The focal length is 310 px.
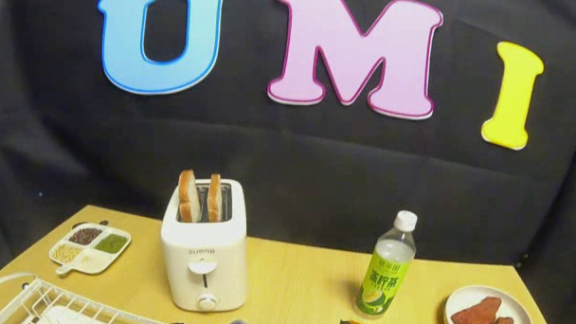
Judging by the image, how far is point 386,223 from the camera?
696mm

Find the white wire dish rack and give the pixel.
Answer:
(33, 322)

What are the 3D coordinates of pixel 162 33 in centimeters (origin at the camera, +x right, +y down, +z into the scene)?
(-25.2, -31.8, 56.1)

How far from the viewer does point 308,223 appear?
70.0 cm

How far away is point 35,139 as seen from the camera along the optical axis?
653 millimetres

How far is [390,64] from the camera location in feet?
1.91

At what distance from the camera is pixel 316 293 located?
49.9cm

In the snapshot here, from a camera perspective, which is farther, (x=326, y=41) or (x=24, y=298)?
(x=326, y=41)

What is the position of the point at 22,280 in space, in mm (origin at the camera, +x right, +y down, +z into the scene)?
(-507, 237, 382)

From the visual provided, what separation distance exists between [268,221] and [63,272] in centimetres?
46.8

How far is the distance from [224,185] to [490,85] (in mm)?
638

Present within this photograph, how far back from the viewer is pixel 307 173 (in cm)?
66.0

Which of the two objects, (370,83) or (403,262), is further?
(370,83)

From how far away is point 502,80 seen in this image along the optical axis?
0.58 m

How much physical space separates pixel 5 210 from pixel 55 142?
0.36 meters

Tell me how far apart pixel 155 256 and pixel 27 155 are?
1.819 ft

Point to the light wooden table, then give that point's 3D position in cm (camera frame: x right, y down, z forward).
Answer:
(308, 294), at (3.8, 26.2, 49.4)

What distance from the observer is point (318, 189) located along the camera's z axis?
2.206 feet

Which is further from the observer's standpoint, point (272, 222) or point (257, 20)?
point (272, 222)
